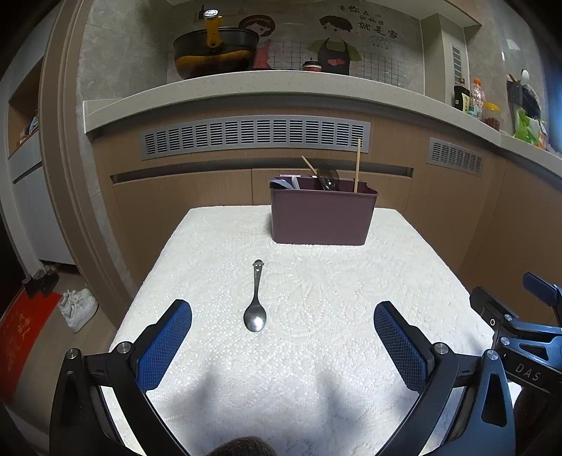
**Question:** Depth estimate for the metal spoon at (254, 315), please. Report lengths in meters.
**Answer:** 0.250 m, roughly.

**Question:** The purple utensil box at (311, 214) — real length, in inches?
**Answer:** About 7.0 in, I think.

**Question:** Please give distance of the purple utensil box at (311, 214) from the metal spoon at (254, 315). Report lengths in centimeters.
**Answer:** The distance is about 19.2 cm.

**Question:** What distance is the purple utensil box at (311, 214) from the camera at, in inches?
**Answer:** I'd estimate 14.2 in.

